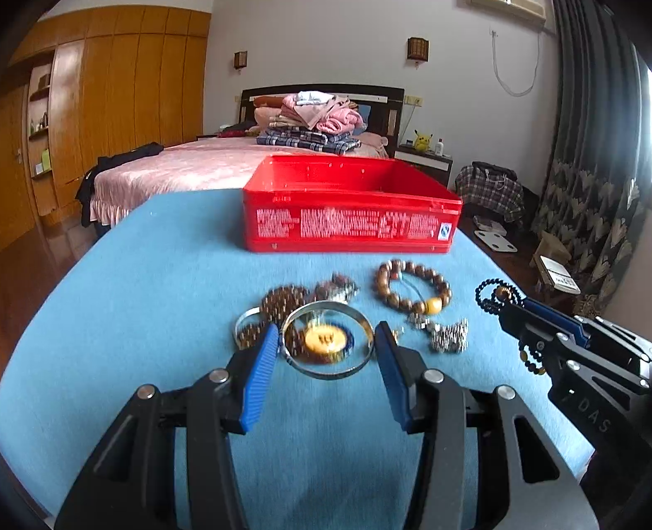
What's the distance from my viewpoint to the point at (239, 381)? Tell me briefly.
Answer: Its depth is about 7cm.
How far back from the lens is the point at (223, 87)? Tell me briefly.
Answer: Roughly 262cm.
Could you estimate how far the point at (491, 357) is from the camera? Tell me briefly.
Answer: I'd estimate 16cm.
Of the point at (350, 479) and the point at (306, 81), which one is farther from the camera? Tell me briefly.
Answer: The point at (306, 81) is further.
